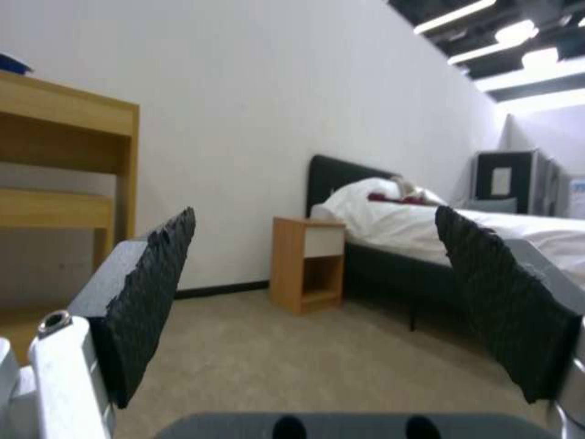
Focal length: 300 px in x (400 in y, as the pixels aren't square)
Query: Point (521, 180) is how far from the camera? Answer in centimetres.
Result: 386 cm or so.
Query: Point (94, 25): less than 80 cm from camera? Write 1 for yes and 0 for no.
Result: 0
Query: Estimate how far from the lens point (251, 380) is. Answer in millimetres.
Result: 1148 mm.
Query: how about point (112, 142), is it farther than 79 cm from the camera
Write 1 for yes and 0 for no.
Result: 1
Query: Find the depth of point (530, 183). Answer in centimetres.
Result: The camera is 378 cm from point (530, 183).
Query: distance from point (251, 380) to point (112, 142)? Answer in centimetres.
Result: approx 99 cm
